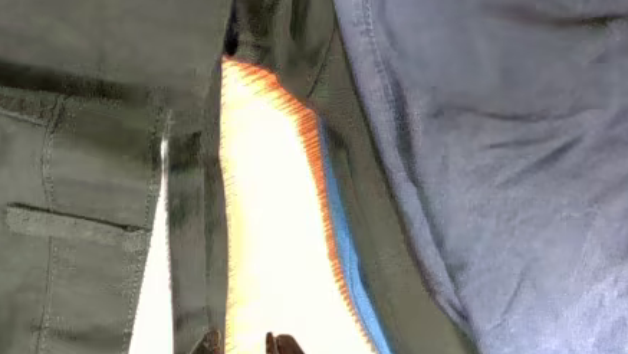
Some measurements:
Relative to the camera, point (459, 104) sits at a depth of 258 mm.
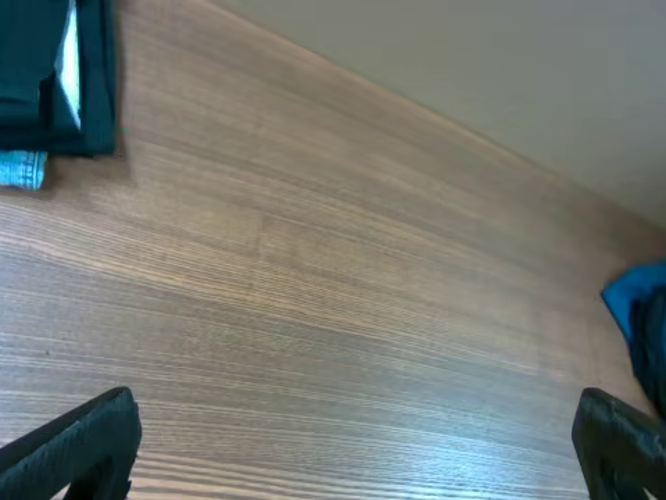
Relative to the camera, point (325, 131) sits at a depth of 539 mm.
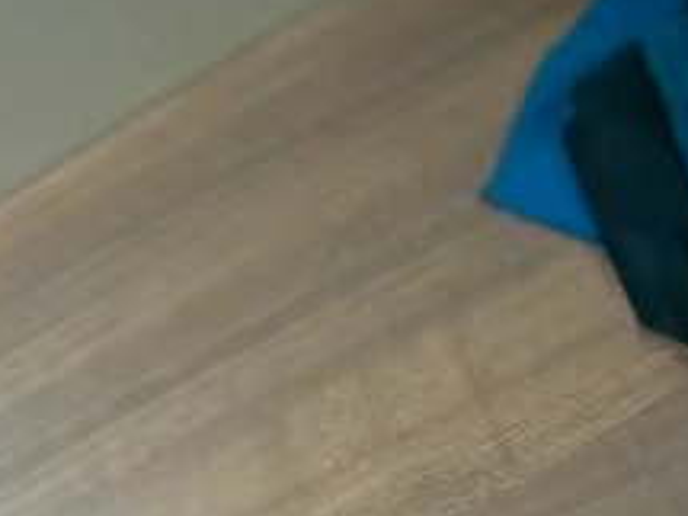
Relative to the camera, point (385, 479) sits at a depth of 507 mm.
